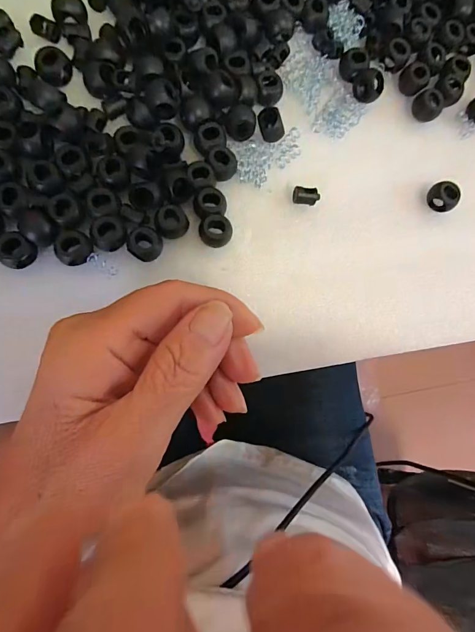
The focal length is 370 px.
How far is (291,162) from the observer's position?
214mm

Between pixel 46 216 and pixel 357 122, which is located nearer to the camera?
pixel 46 216

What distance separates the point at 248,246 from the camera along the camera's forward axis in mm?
207

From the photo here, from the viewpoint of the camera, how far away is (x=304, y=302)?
0.21m

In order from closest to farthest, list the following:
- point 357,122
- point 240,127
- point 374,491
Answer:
point 240,127, point 357,122, point 374,491

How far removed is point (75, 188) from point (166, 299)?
0.302 feet

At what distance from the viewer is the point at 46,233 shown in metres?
0.18

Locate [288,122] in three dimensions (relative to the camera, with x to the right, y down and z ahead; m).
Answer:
(0.029, -0.112, 0.215)

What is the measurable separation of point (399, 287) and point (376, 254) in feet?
0.08

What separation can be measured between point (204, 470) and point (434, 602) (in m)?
0.38

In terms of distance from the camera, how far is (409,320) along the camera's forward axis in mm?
216

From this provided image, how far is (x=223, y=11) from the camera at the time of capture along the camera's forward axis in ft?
0.69

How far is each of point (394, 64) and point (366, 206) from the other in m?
0.09

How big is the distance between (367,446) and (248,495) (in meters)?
0.18

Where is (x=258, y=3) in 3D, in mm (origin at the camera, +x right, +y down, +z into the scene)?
(12, -181, 215)

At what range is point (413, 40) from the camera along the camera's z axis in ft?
0.75

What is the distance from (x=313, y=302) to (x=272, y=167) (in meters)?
0.08

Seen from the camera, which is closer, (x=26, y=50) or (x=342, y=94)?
(x=26, y=50)

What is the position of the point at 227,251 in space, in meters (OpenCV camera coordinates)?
(-0.005, -0.036, 0.204)

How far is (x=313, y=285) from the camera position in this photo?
20.9 centimetres

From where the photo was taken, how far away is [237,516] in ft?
0.88

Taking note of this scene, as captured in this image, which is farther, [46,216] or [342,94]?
[342,94]

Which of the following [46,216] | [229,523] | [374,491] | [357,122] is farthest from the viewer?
[374,491]
